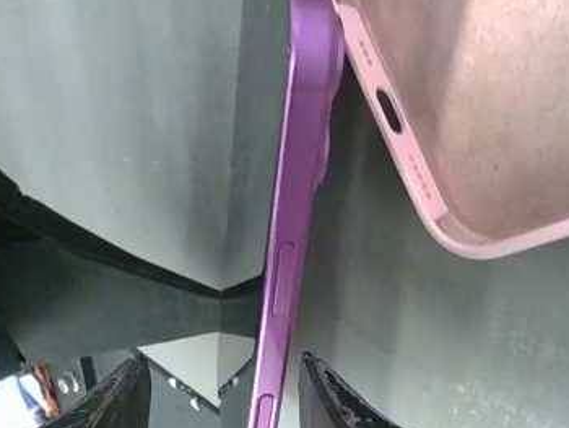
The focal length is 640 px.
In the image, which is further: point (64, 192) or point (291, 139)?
point (64, 192)

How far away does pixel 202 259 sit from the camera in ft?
0.774

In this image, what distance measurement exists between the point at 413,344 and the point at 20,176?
25.6cm

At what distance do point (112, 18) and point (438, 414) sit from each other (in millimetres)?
171

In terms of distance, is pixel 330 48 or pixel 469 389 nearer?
pixel 330 48

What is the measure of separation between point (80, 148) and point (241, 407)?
0.538 ft

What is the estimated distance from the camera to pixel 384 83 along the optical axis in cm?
14.7

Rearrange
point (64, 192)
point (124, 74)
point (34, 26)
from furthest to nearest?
point (64, 192) → point (34, 26) → point (124, 74)

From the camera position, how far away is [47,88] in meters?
0.285

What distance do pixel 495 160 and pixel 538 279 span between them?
28mm

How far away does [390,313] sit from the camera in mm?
174

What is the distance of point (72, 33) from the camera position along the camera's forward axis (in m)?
0.254

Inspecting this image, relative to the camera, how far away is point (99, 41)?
24.2 centimetres

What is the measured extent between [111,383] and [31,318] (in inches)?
3.75

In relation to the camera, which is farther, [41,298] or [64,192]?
[64,192]

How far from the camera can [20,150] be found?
1.091 ft

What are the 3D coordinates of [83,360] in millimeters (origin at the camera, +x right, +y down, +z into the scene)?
(-113, 82, 344)

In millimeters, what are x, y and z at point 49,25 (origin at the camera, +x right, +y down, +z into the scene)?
(-98, -78, 267)

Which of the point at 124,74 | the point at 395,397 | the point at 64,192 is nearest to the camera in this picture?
the point at 395,397

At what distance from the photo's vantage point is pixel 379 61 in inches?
5.82

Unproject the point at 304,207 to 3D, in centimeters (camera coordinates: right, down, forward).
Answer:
(0.4, -0.1, 13.1)

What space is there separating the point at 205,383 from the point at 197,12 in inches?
5.78

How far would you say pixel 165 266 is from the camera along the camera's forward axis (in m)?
0.257
